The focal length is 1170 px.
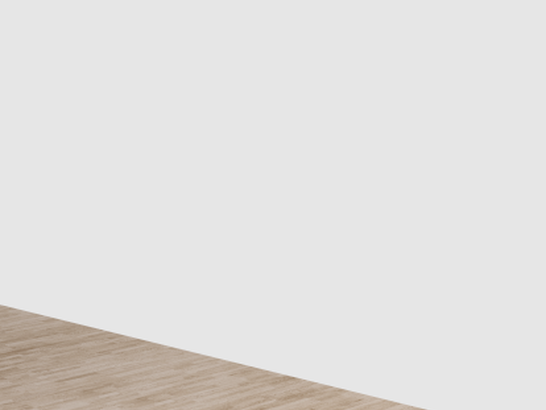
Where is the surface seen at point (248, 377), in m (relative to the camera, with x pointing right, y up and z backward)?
(-0.09, -0.66, -4.45)

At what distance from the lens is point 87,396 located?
4183mm

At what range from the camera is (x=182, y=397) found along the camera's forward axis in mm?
4172

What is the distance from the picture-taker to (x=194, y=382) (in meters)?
4.37

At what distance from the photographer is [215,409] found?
13.2ft

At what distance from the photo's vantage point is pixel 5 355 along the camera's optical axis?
15.7 ft

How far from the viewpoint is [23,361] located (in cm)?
468

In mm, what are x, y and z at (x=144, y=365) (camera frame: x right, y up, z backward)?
(-513, -643, -4622)

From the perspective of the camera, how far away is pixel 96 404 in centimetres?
408

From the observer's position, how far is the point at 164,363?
4.67 metres

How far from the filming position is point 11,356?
4.77 m
